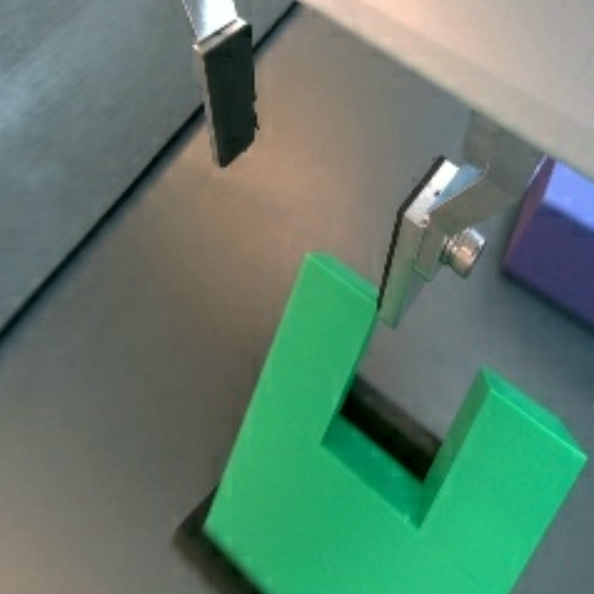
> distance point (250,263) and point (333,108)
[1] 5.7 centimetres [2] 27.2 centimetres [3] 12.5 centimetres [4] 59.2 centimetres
[3]
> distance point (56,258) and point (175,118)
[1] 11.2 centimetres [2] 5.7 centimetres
[1]
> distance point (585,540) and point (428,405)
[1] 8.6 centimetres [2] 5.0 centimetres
[1]
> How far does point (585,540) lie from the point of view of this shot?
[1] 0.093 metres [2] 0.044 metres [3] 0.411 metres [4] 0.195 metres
[4]
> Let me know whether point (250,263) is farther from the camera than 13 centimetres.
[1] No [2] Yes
[2]
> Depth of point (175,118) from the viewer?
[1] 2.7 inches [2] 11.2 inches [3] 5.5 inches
[2]
